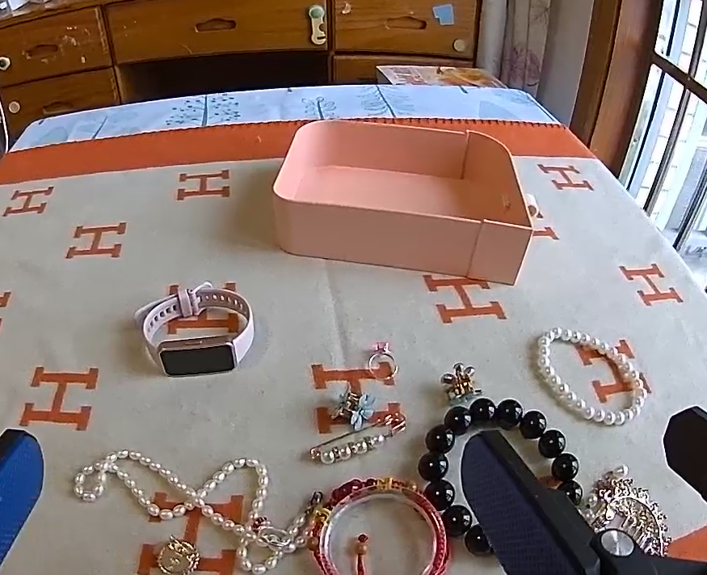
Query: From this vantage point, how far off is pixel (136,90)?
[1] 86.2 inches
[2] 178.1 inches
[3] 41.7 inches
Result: [3]
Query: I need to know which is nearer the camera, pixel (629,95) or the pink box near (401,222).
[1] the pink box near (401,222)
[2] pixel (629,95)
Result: [1]
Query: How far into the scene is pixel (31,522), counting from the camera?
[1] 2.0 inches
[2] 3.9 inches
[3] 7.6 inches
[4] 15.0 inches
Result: [3]
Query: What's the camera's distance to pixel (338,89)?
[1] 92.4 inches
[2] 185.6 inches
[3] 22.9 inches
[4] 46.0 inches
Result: [3]
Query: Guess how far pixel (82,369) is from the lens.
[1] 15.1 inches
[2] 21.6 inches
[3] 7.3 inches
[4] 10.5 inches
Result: [4]
